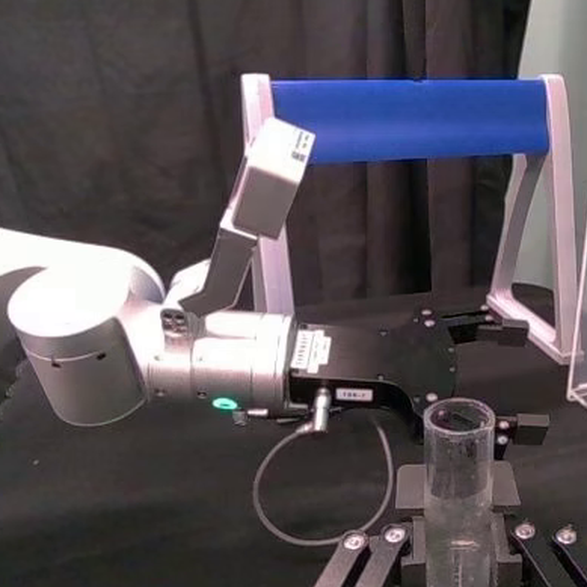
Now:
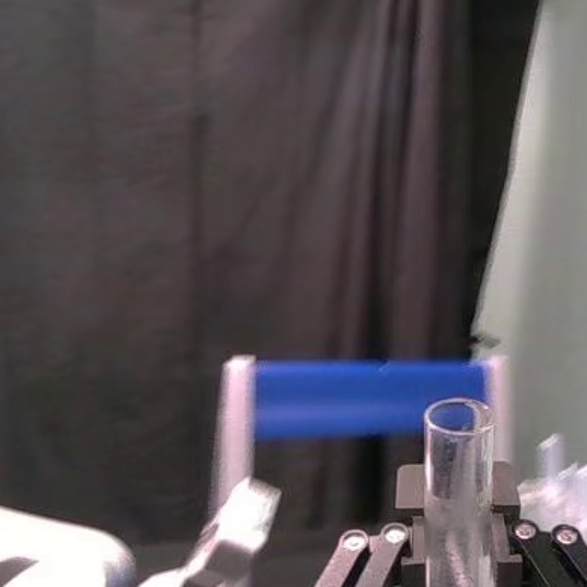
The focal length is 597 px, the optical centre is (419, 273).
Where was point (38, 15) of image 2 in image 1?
out of view
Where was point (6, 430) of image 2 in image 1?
hidden
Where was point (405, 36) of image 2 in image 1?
out of view
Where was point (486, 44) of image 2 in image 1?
out of view
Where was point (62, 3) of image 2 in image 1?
out of view
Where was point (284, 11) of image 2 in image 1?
out of view
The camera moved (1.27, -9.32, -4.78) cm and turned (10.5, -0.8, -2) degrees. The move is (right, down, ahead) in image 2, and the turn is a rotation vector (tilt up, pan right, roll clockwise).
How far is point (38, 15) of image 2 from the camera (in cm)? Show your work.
Match in image 1: out of view, so can't triangulate
Estimated depth ~ 110.3 cm
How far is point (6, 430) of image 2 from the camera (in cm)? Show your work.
Match in image 1: hidden, so can't triangulate
Estimated depth ~ 114.9 cm
